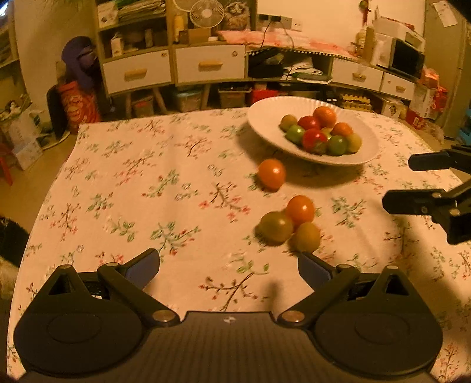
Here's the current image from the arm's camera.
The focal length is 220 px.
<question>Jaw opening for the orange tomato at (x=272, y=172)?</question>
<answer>3 centimetres</answer>
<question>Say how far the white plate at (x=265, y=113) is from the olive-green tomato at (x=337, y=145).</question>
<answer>13 centimetres</answer>
